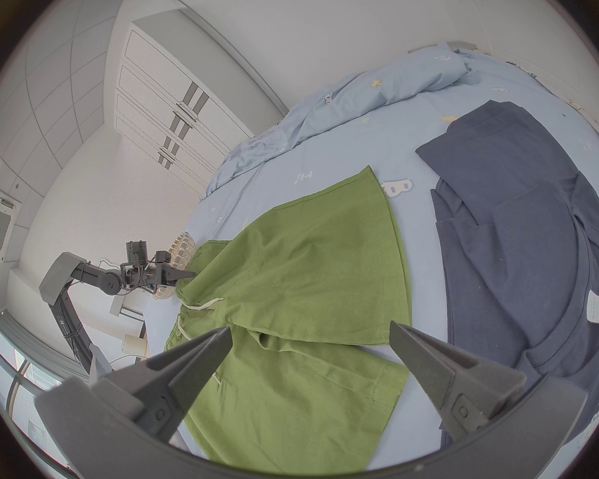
So how far away from us is the point at (x=287, y=317) in this picture? Answer in mm.
In this image, the depth of the point at (x=287, y=317) is roughly 196 millimetres.
How far do you reckon the point at (x=376, y=388) is from the point at (x=316, y=261)? Answer in mm.
The point at (x=376, y=388) and the point at (x=316, y=261) sit about 160 millimetres from each other.
I want to know how far the point at (x=287, y=317) is from the point at (x=303, y=108). Answer in mm.
A straight line from the point at (x=287, y=317) to the point at (x=303, y=108) would be 743 millimetres long.
For this image, is the camera closer to the point at (x=193, y=233) or not, when compared with the point at (x=376, y=388)?
No.
Which object, the point at (x=287, y=157) or the point at (x=351, y=331), has more distance to the camera?
Between the point at (x=287, y=157) and the point at (x=351, y=331), the one lying at greater depth is the point at (x=287, y=157).
Estimate how far the point at (x=287, y=157) lies from the point at (x=351, y=331) in the physical scene. Answer in mm.
Taking depth into account, the point at (x=351, y=331) and the point at (x=287, y=157) are 542 millimetres apart.
Determine whether the point at (x=316, y=261) or the point at (x=303, y=108) is closer to the camera.
Looking at the point at (x=316, y=261) and the point at (x=303, y=108), the camera sits closer to the point at (x=316, y=261).
